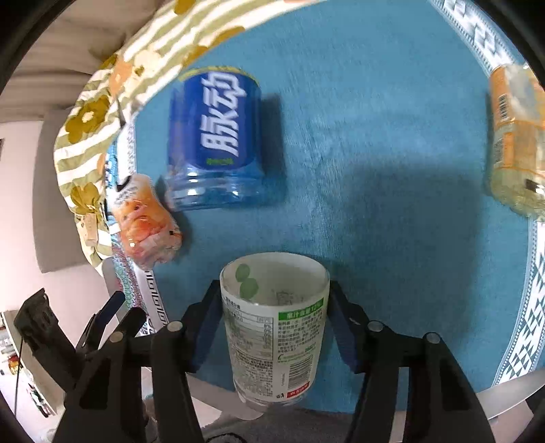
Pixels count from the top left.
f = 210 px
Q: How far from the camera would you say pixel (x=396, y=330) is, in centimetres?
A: 12.0
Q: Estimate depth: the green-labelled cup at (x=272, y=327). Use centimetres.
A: 9.1
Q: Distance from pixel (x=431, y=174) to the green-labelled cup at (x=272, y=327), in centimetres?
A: 12.7
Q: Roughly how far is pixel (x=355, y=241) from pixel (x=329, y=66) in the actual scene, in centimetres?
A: 12.8
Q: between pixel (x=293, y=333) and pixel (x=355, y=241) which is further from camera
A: pixel (x=355, y=241)
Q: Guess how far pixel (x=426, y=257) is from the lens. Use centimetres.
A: 10.7
